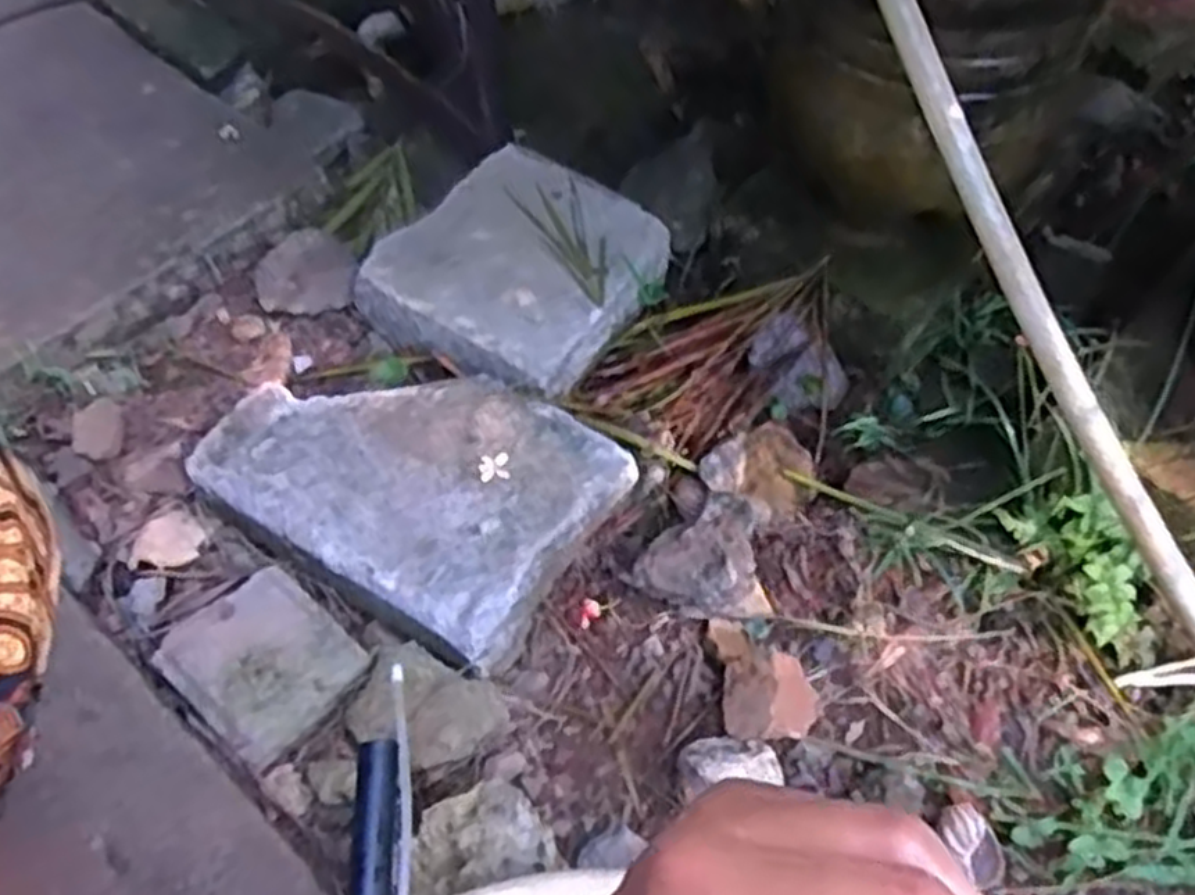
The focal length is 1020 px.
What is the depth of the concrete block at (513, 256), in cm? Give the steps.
Edges: (594, 181), (434, 358)
Actual size ≈ 20.5 cm
Apparent size = √((594 - 434)² + (358 - 181)²) = 239 px
Distance = focal length × actual size / apparent size = 1020 × 20.5 / 239 = 87.5 cm
